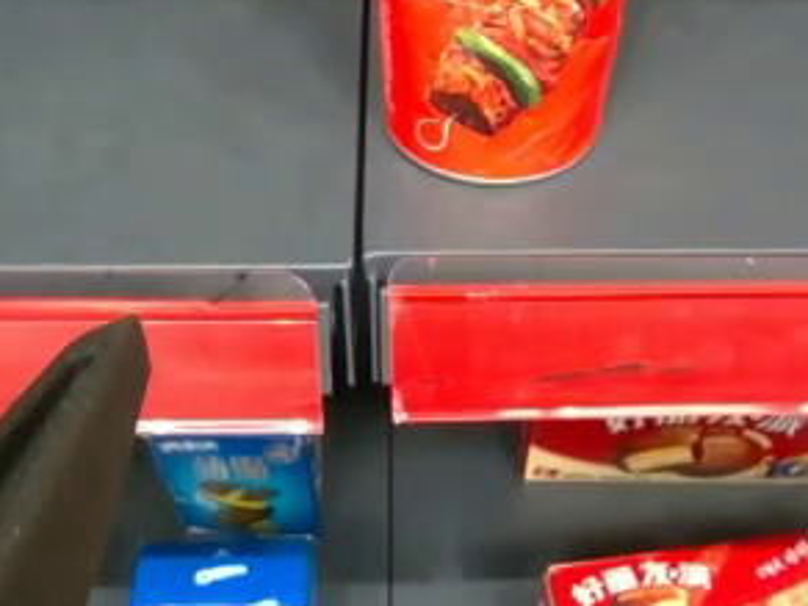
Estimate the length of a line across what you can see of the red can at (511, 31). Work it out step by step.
Physical size ~ 6.3 cm
Edge pixels: (380, 31), (618, 31)
Size in the image = 618 - 380 = 238 px
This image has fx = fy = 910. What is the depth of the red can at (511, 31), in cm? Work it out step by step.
Distance = focal length * physical size / size in the image = 910 * 6.3 / 238 = 24.1 cm
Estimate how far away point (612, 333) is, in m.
0.250
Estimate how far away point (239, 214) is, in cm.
26.0
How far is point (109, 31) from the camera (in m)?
0.313
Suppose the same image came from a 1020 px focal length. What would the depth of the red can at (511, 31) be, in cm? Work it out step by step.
Distance = focal length * physical size / size in the image = 1020 * 6.3 / 238 = 27.0 cm
